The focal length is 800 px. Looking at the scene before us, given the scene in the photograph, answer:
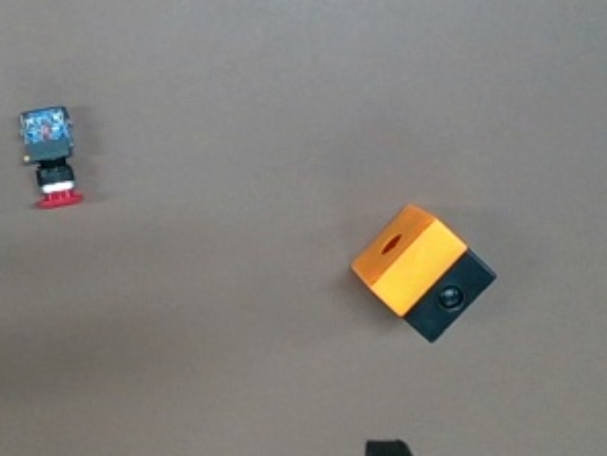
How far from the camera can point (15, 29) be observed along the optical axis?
0.604 meters

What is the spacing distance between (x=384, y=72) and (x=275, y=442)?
32.5 centimetres

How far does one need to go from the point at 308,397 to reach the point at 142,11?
352mm

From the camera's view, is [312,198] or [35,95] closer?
[35,95]

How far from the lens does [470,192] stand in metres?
0.683

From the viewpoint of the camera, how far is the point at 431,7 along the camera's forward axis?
65.1cm

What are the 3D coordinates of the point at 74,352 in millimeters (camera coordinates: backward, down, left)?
(-659, 105, 193)

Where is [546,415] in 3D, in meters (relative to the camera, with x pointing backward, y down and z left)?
(-0.729, 0.159, -0.205)

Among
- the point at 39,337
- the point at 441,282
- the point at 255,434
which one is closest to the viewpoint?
the point at 441,282

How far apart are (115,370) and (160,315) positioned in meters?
0.062

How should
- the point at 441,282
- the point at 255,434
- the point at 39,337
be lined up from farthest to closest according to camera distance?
1. the point at 255,434
2. the point at 39,337
3. the point at 441,282

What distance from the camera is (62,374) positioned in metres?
0.660

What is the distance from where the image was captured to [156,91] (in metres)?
0.631

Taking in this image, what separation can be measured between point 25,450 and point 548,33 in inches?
21.96

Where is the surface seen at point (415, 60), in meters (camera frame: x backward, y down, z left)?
(-0.657, -0.136, -0.089)

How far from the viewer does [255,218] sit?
2.170ft

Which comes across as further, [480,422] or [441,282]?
[480,422]

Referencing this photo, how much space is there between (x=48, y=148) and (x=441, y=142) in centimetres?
32.0

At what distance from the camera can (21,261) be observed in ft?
2.094

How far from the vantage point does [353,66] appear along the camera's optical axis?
0.650 metres

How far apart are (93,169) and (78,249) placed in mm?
68

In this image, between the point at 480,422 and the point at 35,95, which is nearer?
the point at 35,95

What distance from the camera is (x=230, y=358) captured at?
68.0cm
